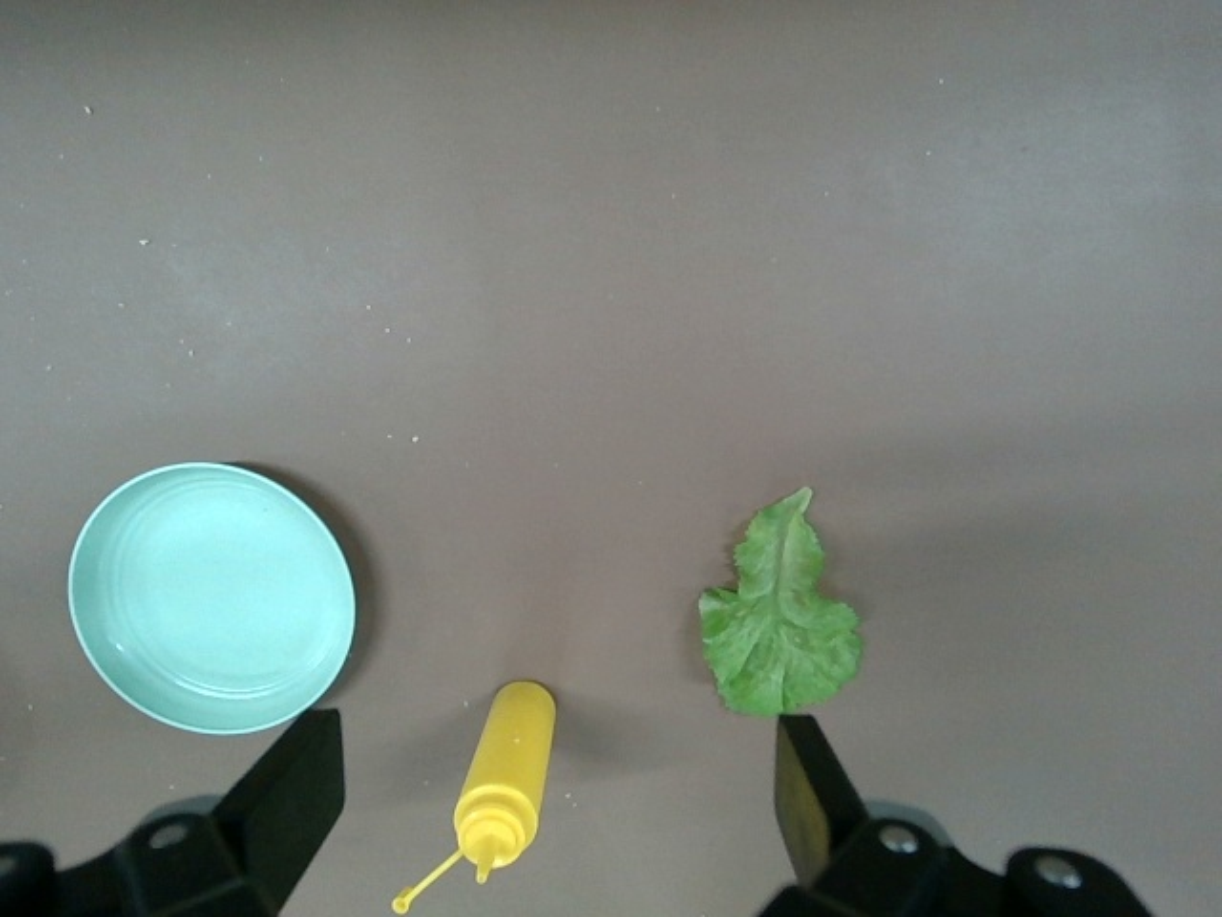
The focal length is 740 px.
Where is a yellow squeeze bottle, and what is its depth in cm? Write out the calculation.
Location: (499, 807)
Edges: (461, 795), (536, 833)
Span in the image = √((536 − 461)² + (833 − 795)²) = 84 px
Physical span ≈ 4.8 cm
Depth = focal length × physical span ÷ span in the image = 740 × 4.8 ÷ 84 = 42.3 cm
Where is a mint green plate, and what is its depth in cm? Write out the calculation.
Location: (210, 583)
Edges: (69, 597), (354, 597)
Span in the image = 354 − 69 = 285 px
Physical span ≈ 19.7 cm
Depth = focal length × physical span ÷ span in the image = 740 × 19.7 ÷ 285 = 51.2 cm
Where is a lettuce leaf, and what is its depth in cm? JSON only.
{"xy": [783, 644], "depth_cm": 53.6}
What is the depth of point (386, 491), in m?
0.525
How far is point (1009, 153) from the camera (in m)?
0.490
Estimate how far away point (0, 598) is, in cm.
53.7
